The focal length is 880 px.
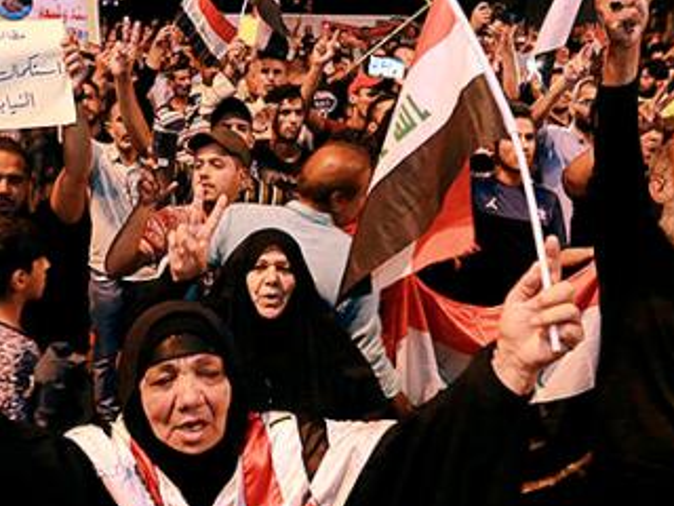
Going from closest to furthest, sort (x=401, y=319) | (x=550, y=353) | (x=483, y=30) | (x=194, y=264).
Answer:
(x=550, y=353), (x=194, y=264), (x=401, y=319), (x=483, y=30)

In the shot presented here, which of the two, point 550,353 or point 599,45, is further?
point 599,45

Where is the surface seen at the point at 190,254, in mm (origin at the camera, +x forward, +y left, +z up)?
(3264, 546, -4)

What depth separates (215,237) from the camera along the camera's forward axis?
355 cm

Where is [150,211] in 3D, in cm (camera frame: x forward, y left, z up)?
(415, 89, 19)

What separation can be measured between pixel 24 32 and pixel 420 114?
225 cm

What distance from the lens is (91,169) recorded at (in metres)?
4.47

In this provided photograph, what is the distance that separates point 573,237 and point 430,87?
2.33m

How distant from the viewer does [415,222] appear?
251 cm

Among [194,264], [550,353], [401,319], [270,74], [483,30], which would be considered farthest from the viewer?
[270,74]

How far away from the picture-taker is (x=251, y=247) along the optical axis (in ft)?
10.7

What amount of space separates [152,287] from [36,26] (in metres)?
1.34

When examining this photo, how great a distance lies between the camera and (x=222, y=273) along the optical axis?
3.36m

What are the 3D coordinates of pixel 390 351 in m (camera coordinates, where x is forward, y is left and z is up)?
(3.98, -0.24, -0.44)

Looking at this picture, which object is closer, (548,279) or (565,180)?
(548,279)

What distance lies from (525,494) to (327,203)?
1974 millimetres

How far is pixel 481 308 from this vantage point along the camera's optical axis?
418 cm

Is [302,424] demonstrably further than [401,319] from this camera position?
No

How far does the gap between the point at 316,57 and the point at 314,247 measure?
413cm

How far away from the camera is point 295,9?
31.7 metres

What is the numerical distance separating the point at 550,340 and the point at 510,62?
13.7 ft

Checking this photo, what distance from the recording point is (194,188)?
4.32 m

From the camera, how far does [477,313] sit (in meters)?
4.13
